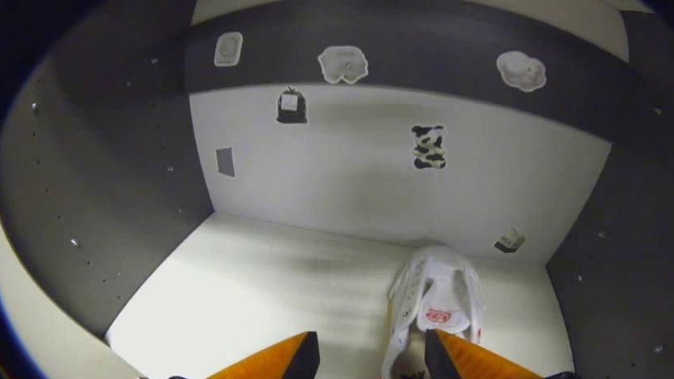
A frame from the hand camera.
- What's the distance to pixel <174, 294> from the camera position, in mm? Return JSON.
- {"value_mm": 234}
- How far is pixel <391, 71> from pixel <174, 128>, in mm? Return JSON.
- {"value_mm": 257}
- please estimate depth for pixel <433, 181>
Measure in mm. Return JSON.
- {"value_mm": 253}
